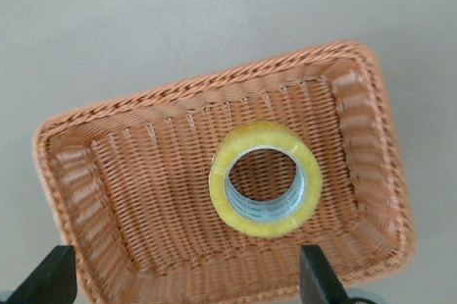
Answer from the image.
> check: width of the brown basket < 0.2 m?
No
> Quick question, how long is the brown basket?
0.336 m
